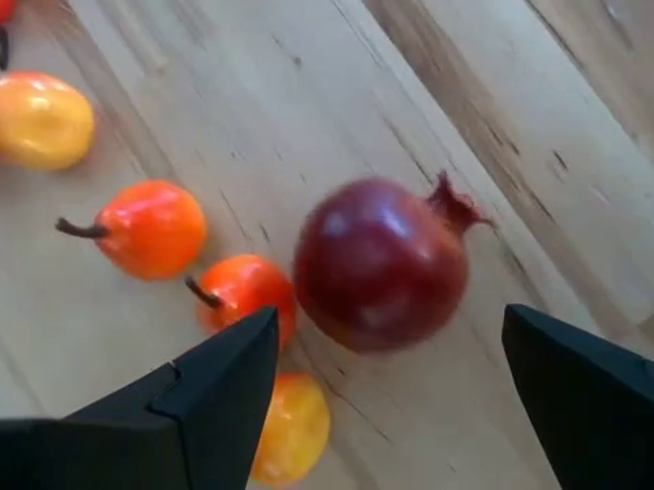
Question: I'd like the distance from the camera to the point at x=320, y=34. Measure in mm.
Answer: Around 155 millimetres.

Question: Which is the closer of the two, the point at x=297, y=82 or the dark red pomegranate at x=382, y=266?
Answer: The dark red pomegranate at x=382, y=266.

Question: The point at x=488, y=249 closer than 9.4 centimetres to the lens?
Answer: No.

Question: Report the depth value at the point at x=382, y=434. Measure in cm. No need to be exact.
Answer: Around 15 centimetres.

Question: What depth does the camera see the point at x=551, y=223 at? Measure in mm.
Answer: Around 140 millimetres.

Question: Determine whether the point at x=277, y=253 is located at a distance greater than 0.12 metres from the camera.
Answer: Yes.

